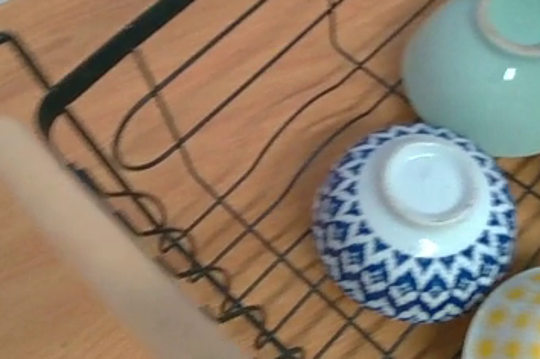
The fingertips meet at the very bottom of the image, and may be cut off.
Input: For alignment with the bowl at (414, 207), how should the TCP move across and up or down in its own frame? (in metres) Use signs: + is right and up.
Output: (0.074, -0.088)
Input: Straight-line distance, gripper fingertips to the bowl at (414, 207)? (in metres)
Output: 0.217
